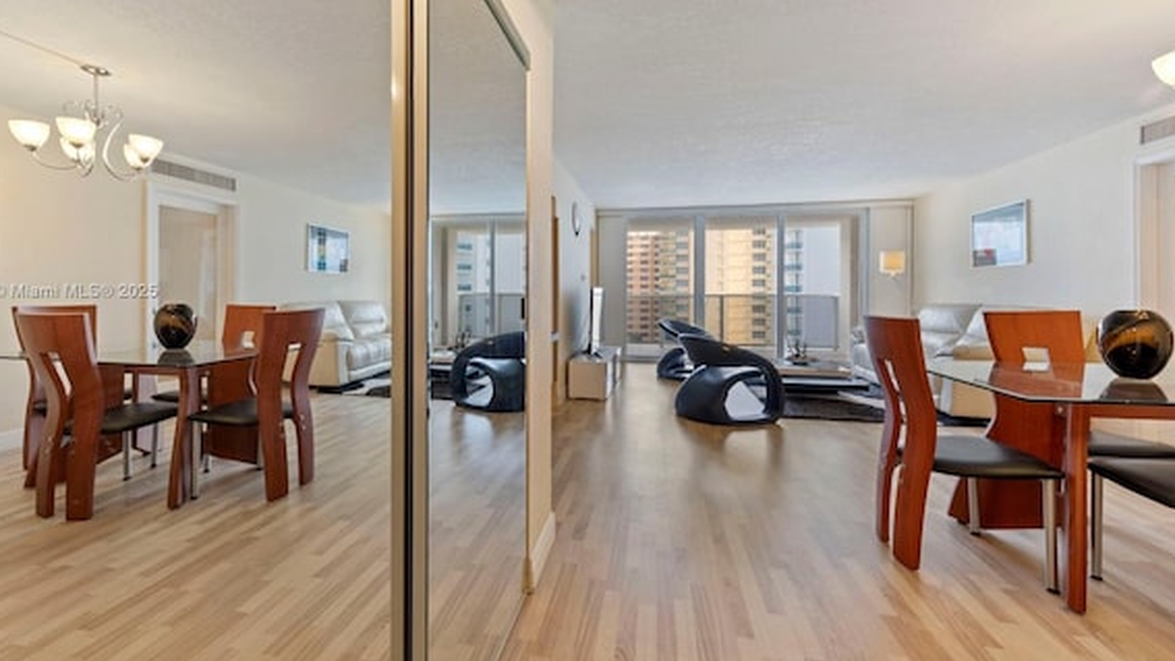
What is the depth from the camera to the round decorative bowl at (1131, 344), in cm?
208.6
